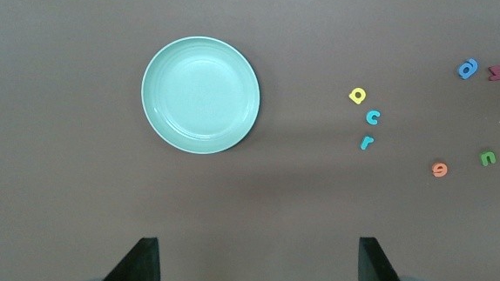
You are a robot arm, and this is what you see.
Where's the green plate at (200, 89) relative to the claw, left or right? Answer in a sentence.
Measured against the claw, the green plate lies left.
From the wrist camera's point of view, how high or low is the green plate relative to the gripper's aim? Answer in a sentence.
For the arm to point straight at the green plate, its up/down shift in the gripper's own frame is 73 millimetres up.
if the hand moves 930 millimetres straight ahead, does it still fall short of the green plate
Nope.
